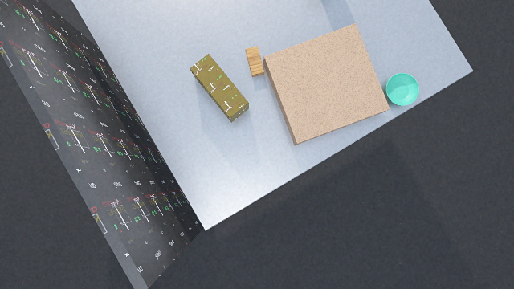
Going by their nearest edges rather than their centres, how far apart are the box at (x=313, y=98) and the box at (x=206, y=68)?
About 7.6 cm.
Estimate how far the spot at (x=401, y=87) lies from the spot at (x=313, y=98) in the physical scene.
About 25.2 cm.
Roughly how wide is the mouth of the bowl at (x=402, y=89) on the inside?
About 8.2 cm.
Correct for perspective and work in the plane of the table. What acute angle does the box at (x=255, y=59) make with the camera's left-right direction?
About 76°.
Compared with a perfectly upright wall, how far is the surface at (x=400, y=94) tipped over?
About 90°.
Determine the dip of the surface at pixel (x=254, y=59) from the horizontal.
About 0°.
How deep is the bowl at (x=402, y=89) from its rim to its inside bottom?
About 2.0 cm.
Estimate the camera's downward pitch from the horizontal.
About 86°.
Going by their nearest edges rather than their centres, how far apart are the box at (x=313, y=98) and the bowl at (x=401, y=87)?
About 2.3 cm.
